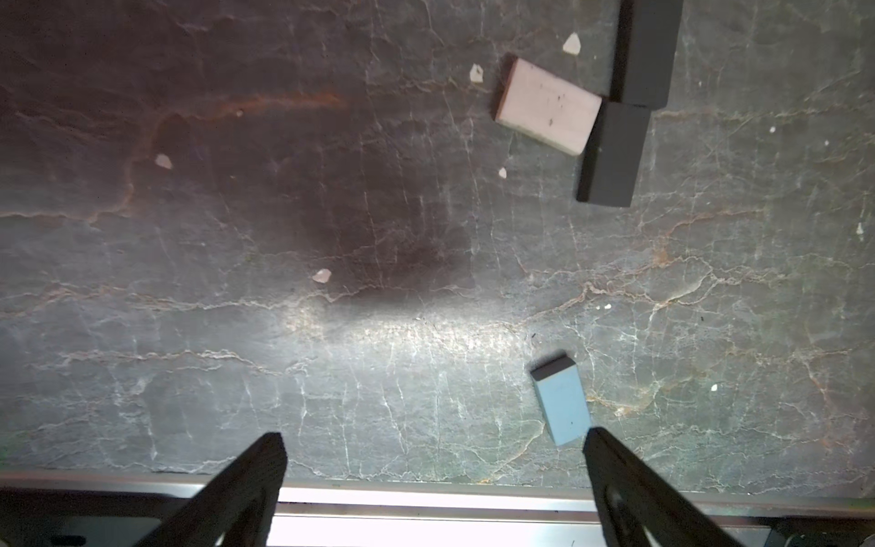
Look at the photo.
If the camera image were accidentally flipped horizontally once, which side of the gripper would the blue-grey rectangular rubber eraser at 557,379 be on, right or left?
left

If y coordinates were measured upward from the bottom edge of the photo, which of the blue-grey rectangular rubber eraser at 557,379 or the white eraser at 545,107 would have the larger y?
the white eraser

